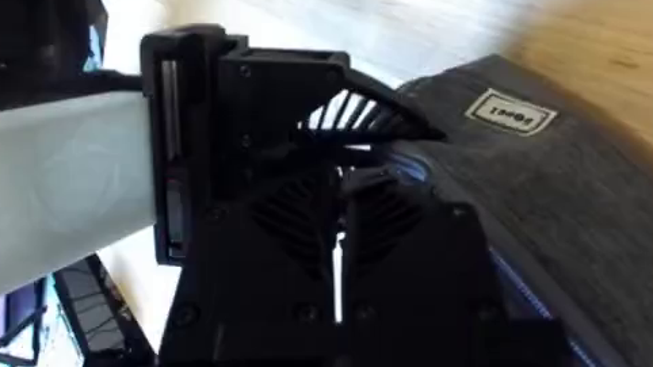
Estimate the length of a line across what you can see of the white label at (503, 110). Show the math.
Physical span ≈ 3.5 cm
Edges: (474, 101), (546, 125)
Apparent span = sqrt((546 - 474)^2 + (125 - 101)^2) = 76 px
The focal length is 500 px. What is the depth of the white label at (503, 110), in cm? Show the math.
Depth = focal length * physical span / apparent span = 500 * 3.5 / 76 = 23.0 cm
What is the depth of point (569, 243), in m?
0.190
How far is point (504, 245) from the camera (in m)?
0.192
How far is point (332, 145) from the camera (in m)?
0.225
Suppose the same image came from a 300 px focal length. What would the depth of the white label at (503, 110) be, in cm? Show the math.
Depth = focal length * physical span / apparent span = 300 * 3.5 / 76 = 13.8 cm
